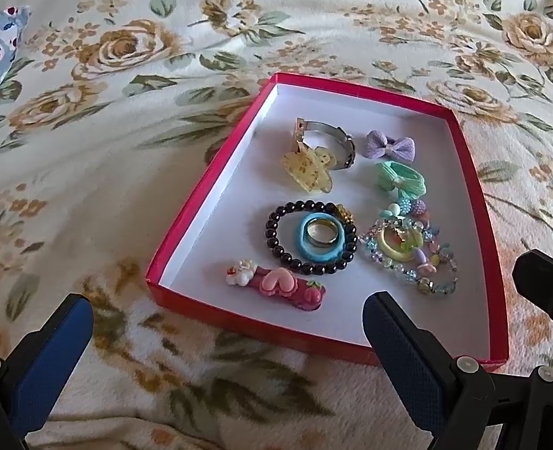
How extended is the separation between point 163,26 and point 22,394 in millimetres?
571

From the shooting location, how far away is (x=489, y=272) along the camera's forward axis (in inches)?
8.50

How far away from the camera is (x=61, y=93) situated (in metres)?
0.433

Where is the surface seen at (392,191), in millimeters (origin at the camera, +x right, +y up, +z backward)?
(106, 28, -286)

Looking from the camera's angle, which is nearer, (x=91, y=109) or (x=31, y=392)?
(x=31, y=392)

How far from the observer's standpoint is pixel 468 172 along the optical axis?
0.284 meters

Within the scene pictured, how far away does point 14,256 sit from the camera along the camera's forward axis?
239 millimetres

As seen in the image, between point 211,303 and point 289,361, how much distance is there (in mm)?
64

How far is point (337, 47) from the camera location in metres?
0.513

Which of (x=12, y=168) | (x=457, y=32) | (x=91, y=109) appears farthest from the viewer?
(x=457, y=32)

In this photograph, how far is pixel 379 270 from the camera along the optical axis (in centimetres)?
23.3

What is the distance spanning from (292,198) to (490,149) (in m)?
0.270

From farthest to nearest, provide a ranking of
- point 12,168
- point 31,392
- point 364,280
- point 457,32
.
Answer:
point 457,32
point 12,168
point 364,280
point 31,392

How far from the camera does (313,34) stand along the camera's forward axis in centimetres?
53.7

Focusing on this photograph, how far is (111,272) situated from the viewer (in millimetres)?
222

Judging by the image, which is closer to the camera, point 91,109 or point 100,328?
point 100,328

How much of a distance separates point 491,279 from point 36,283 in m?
0.362

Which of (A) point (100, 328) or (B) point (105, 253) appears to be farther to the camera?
(B) point (105, 253)

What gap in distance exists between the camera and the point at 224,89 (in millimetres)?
426

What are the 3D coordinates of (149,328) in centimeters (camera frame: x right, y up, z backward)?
(-8.2, -7.1, -20.3)

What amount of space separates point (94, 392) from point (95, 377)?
11mm

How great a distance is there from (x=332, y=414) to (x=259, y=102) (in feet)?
1.004

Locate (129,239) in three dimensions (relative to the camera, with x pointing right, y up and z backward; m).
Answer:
(-0.114, -0.012, -0.242)
